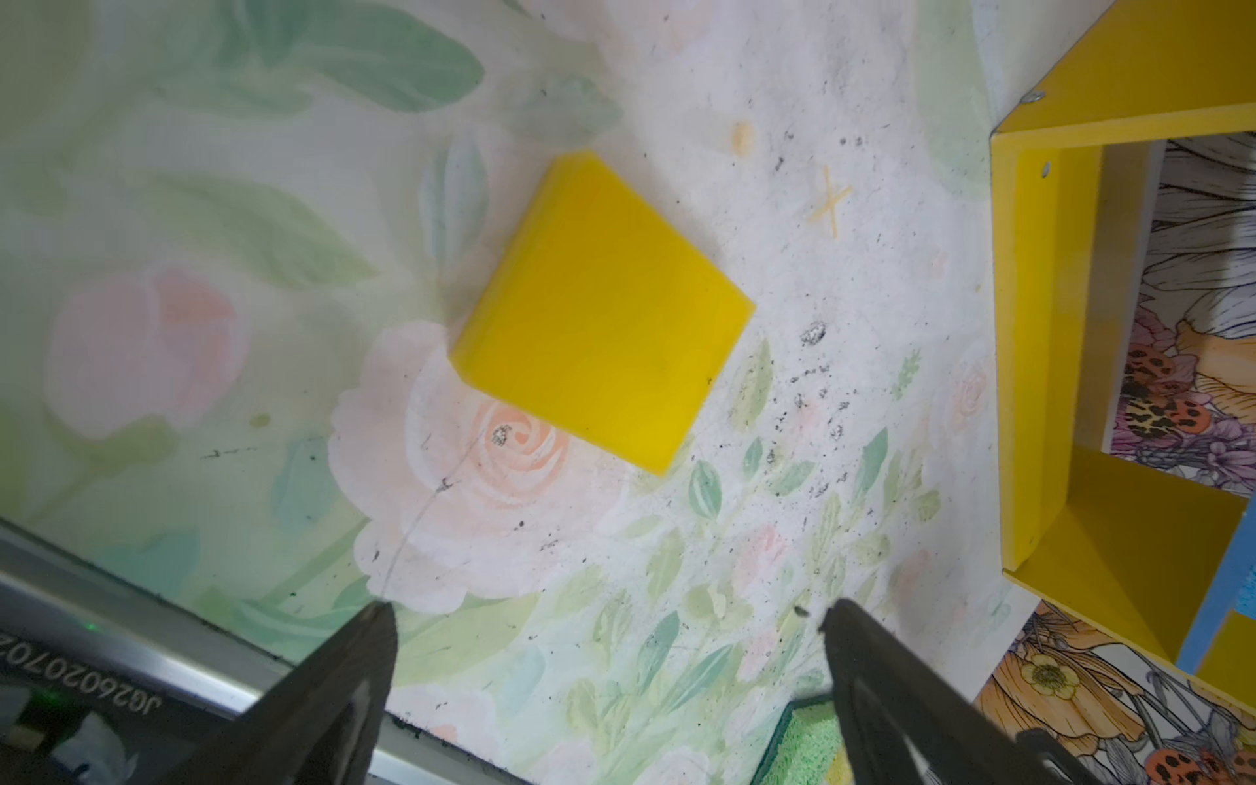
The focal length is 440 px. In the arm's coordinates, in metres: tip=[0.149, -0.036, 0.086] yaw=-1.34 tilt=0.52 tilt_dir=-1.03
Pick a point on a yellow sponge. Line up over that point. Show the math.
Yellow sponge: pixel (608, 317)
Going straight down, the gripper lands at: (502, 464)
Error right in the picture ≈ 0.028 m
Error up in the picture ≈ 0.053 m
Picture right, in the arm's axes = (cos(yaw), sin(yaw)) = (cos(-1.34), sin(-1.34)) = (0.229, -0.973)
Picture up, in the arm's axes = (-sin(yaw), cos(yaw)) = (0.973, 0.229)
Move = error right × picture right + error up × picture up = 0.028 × (0.229, -0.973) + 0.053 × (0.973, 0.229) = (0.058, -0.015) m
Target = tip + move = (0.149, -0.036) + (0.058, -0.015) = (0.207, -0.051) m
Distance to move = √(0.058² + (-0.015)²) = 0.060 m
Lined up to begin with (within 0.02 m)? 0.060 ≥ 0.02, so no
